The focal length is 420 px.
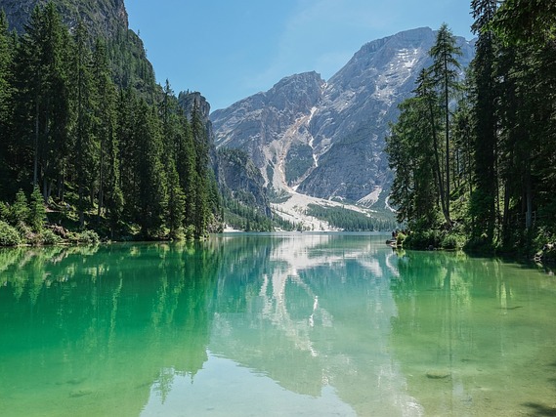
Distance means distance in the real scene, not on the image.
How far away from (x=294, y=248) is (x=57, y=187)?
31.3 meters

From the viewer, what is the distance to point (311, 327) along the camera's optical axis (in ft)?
35.4

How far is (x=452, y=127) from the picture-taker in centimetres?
4922

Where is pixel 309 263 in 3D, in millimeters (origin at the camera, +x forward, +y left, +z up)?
(31307, -2286, -4034)

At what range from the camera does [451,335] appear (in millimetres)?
9557

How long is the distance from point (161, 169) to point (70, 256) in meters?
32.5

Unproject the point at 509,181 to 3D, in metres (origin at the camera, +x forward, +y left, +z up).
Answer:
(29.80, -15.98, 1.89)

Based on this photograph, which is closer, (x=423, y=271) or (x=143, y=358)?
(x=143, y=358)

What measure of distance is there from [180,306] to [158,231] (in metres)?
48.0

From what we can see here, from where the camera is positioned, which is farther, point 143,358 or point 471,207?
point 471,207

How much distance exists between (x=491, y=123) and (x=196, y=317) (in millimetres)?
31861

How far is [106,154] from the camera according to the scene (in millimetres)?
54324

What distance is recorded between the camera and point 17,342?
864 centimetres

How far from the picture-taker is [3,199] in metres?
41.7

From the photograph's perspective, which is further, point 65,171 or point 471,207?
point 65,171

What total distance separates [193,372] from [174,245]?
4374 cm

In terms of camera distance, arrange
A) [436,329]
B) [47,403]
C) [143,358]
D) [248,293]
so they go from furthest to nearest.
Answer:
[248,293]
[436,329]
[143,358]
[47,403]

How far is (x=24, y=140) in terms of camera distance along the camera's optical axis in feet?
147

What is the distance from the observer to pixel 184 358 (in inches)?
315

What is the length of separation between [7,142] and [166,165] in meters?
22.2

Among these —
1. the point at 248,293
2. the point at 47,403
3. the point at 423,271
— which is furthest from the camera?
the point at 423,271

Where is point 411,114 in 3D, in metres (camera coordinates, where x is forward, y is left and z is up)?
(44.40, -13.85, 9.73)

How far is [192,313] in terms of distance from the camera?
40.4 feet
